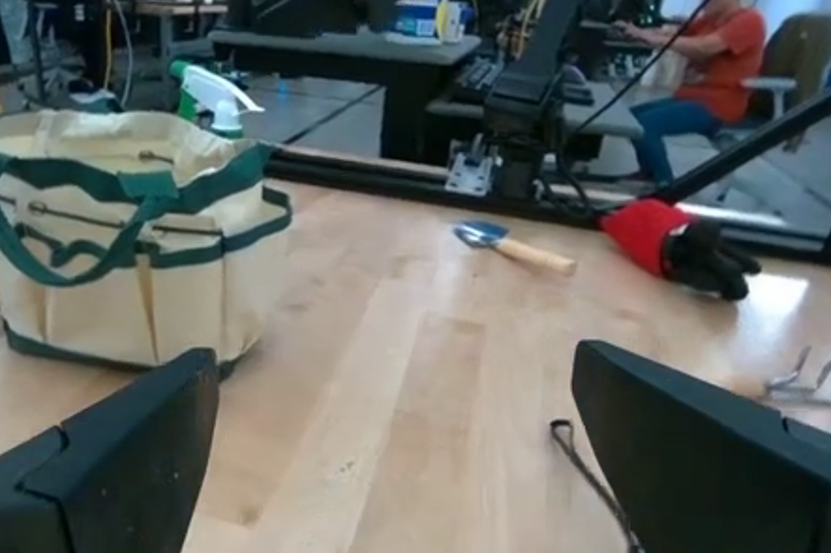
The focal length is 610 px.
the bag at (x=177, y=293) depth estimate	33.0 cm
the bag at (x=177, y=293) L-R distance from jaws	Left: 9.6 cm
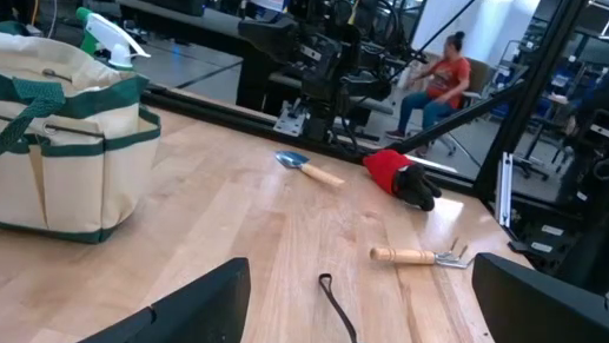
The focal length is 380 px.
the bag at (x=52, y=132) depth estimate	26.4 cm
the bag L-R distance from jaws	Left: 20.0 cm
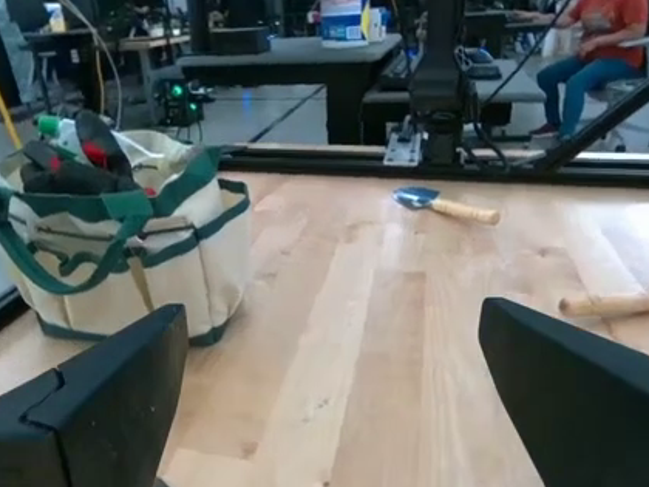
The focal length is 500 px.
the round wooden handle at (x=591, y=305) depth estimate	39.6 cm
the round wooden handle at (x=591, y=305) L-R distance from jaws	Right: 23.4 cm
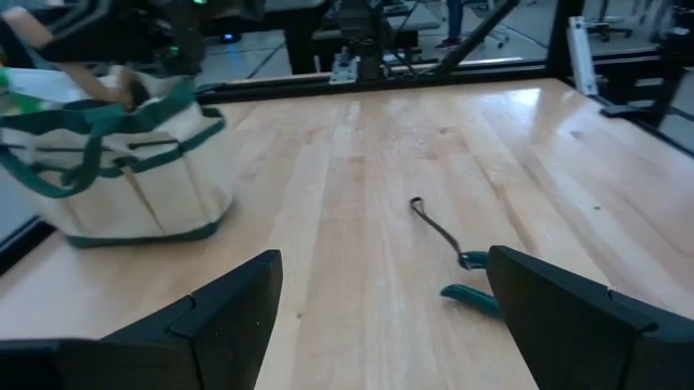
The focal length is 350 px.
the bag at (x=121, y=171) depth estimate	27.2 cm
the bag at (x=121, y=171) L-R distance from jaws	Left: 18.9 cm
